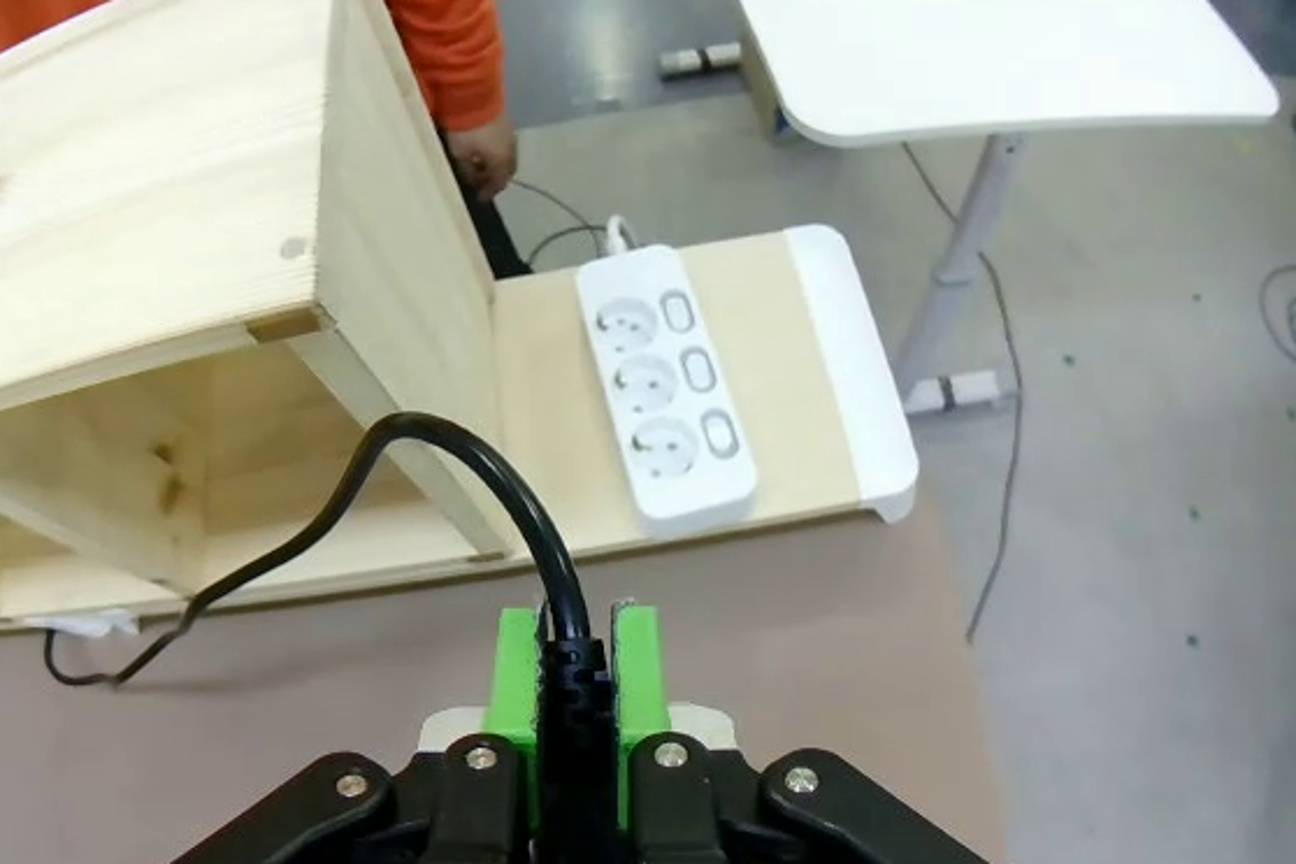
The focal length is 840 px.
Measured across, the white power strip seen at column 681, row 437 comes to 6.8cm.
